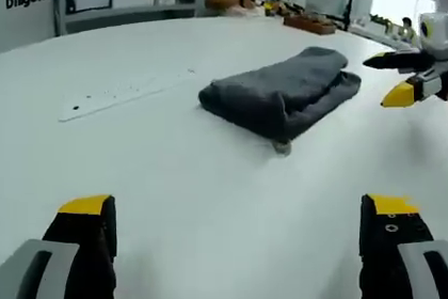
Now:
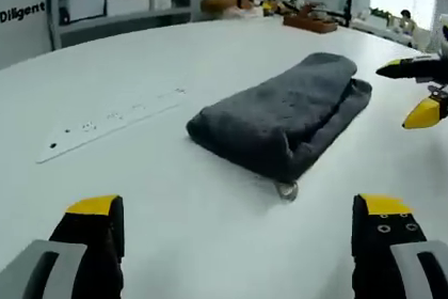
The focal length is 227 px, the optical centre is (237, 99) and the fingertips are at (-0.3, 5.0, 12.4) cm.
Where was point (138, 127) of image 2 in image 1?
[154, 97]
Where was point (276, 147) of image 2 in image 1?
[275, 110]
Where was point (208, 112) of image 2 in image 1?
[218, 83]
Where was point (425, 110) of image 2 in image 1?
[401, 91]
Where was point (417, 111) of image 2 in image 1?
[394, 92]
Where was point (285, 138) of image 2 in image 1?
[282, 102]
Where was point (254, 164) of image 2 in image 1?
[256, 127]
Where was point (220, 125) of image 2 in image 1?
[228, 92]
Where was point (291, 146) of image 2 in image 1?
[287, 110]
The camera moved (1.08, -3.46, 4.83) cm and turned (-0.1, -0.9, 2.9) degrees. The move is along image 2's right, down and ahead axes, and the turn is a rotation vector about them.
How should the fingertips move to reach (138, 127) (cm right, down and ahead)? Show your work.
Same point in image 1: (154, 97)
Lens distortion: too large to triangulate
Depth ≈ 27.3 cm
Right of the camera ≈ -12.8 cm
Down from the camera ≈ 3.6 cm
From the fingertips = (right, down, depth) - fingertips = (-12.8, 3.6, 27.3) - (-0.3, 5.0, 12.4) = (-12.5, -1.4, 14.9) cm
Between the fingers? no
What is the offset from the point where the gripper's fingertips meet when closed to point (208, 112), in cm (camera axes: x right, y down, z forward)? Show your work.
Same point in image 1: (218, 83)
Lens distortion: small
Without the rotation = (218, 83) rotated by (0.1, 0.9, -2.9) degrees = (221, 84)
Shift in y = 84 - 112 = -28 px
Pixels from centre = 84 - 99 = -15 px
Depth = (focal length × move down - pixels from centre × move ahead) / shift = (227 × (-3.46) - (-15) × 4.83) / (-28) = (-785.42 - (-72.45)) / (-28) = -712.97 / (-28) = 25.5 cm
Right of the camera = (x - centre x) × depth / focal length = (208 - 237) × 25.5 / 227 = -3.3 cm
Down from the camera = (y - centre y) × depth / focal length = (112 - 99) × 25.5 / 227 = 1.5 cm
From the fingertips = (right, down, depth) - fingertips = (-3.3, 1.5, 25.5) - (-0.3, 5.0, 12.4) = (-3.0, -3.5, 13.1) cm
Between the fingers? no
